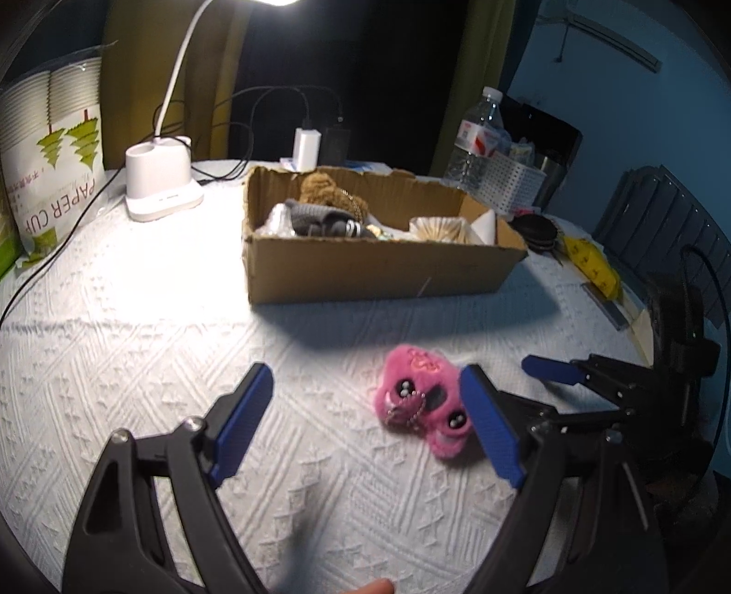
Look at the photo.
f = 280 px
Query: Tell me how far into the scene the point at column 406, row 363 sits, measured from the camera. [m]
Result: Roughly 0.164 m.
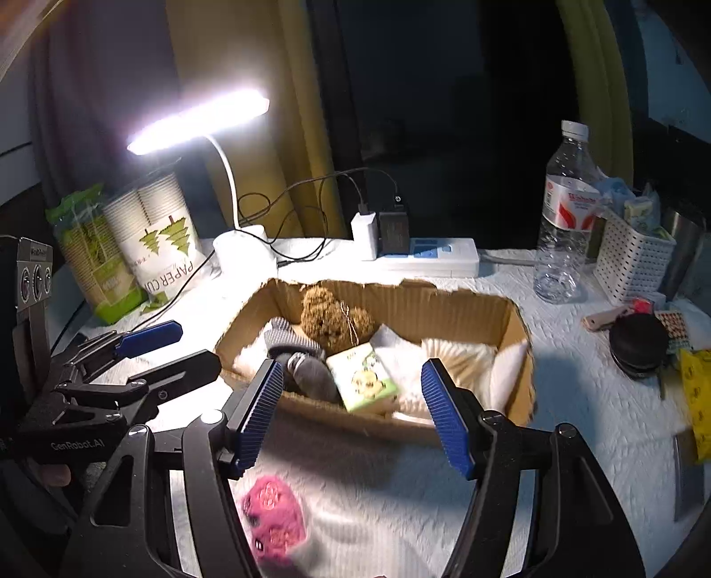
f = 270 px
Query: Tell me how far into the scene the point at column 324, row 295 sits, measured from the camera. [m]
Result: Roughly 0.268 m.
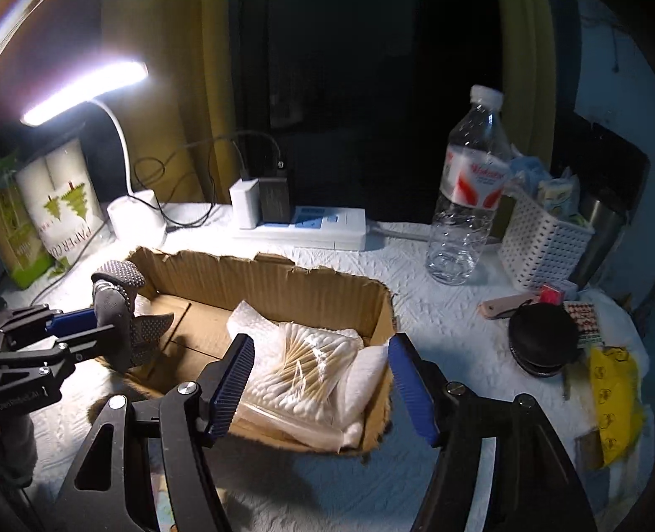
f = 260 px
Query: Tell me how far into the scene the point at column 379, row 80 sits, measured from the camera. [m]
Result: Roughly 0.461 m.
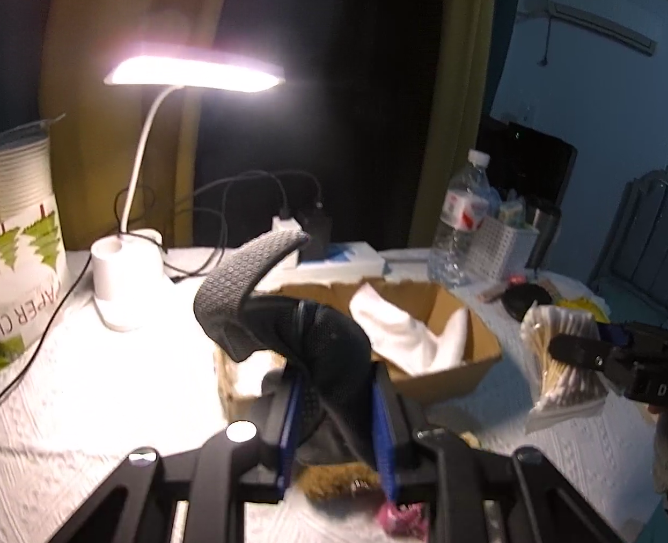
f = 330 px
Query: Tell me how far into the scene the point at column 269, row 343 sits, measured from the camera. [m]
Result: Roughly 0.106 m.
